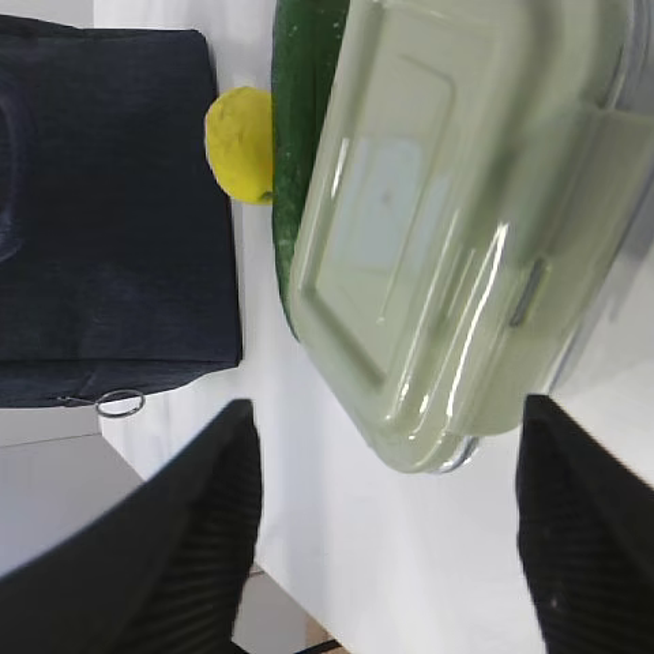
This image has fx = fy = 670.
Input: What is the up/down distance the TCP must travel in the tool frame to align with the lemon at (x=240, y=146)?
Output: 0.7 centimeters up
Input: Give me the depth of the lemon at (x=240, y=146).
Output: ~32.6 centimeters
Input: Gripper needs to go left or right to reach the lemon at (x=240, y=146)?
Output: left
